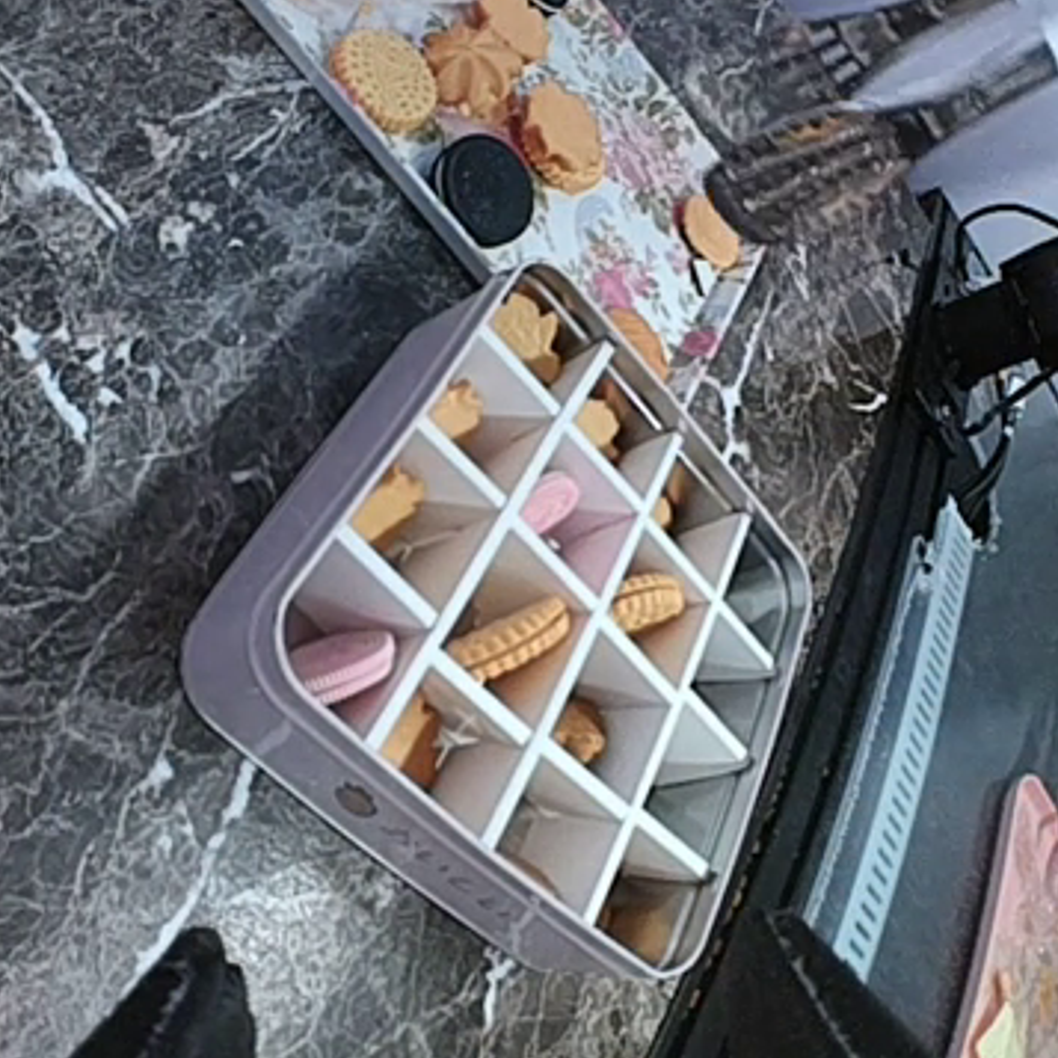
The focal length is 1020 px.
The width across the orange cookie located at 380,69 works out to 5 cm.
